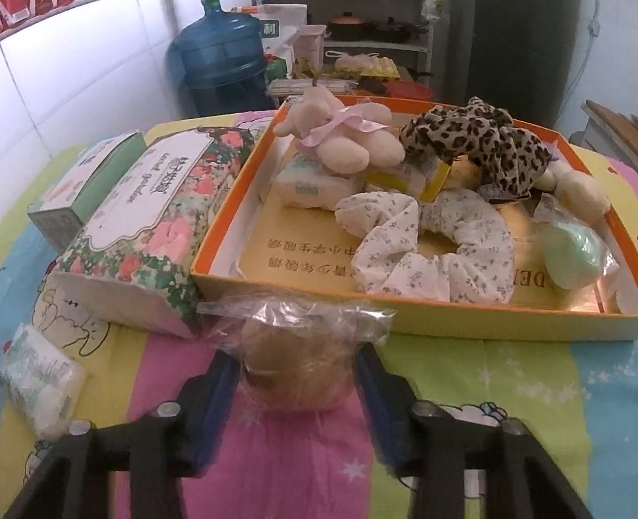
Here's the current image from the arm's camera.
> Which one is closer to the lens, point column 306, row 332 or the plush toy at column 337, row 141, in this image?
point column 306, row 332
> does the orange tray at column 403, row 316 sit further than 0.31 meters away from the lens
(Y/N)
N
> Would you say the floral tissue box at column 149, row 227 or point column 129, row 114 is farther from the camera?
point column 129, row 114
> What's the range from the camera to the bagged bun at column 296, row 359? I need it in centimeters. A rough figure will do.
~10 centimeters
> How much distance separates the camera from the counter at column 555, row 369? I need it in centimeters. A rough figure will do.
~13 centimeters
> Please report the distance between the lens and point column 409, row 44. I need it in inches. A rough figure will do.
~58 inches
